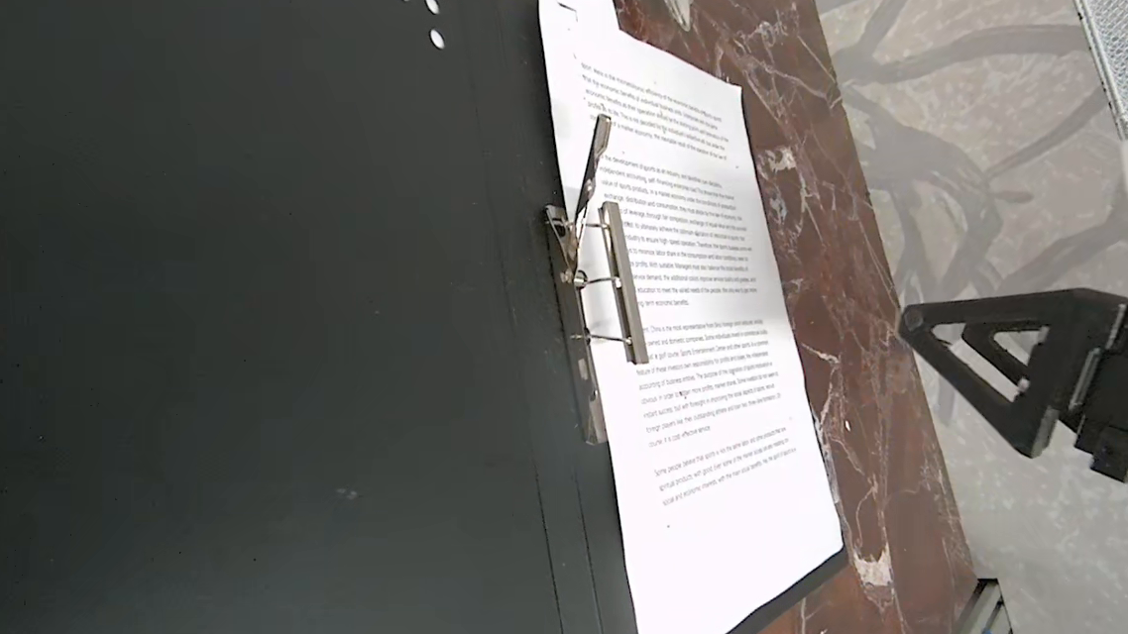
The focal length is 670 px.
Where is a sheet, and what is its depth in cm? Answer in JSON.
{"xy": [727, 507], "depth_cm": 34.6}
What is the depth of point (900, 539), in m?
0.51
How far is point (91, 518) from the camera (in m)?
0.16
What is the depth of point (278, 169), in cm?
21.1
